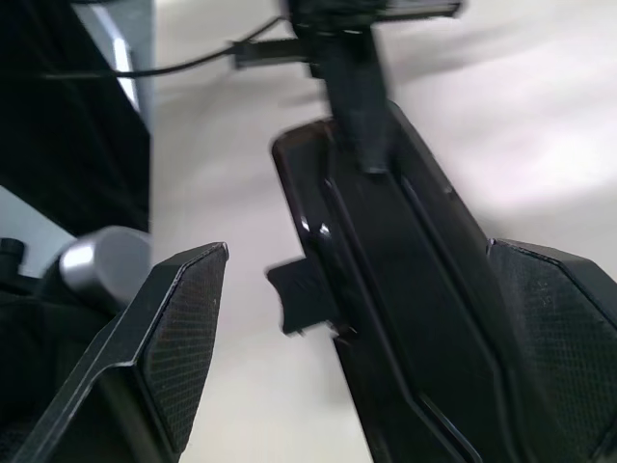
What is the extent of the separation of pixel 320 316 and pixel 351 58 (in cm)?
11.5

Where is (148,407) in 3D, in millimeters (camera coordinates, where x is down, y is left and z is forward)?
(28, 25, 61)

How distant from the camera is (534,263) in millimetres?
82

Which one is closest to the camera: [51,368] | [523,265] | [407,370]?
[523,265]

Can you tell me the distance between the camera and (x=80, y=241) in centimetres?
38.4

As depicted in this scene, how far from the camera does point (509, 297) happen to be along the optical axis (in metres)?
0.093

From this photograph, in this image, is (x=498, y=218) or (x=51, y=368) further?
(x=51, y=368)

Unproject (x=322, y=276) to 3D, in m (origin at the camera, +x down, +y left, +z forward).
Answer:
(0.020, -0.008, 0.166)

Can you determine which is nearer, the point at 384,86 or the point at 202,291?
the point at 202,291

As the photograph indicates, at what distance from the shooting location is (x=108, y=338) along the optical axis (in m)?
0.062

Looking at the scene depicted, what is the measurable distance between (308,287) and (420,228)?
0.184ft

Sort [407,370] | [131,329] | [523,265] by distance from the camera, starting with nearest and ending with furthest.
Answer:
[131,329] < [523,265] < [407,370]

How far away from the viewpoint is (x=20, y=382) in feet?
0.834

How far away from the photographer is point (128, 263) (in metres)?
0.395

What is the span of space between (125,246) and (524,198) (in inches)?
14.49

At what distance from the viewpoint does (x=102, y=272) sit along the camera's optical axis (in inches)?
14.29

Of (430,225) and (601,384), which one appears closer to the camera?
(601,384)

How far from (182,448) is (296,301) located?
0.306ft

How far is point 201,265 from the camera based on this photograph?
0.275ft

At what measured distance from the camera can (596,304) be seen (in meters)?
0.064

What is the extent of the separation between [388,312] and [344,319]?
1.8cm

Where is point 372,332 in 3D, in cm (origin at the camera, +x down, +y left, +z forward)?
(4.0, -2.7, 15.1)

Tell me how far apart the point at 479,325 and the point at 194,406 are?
110 millimetres
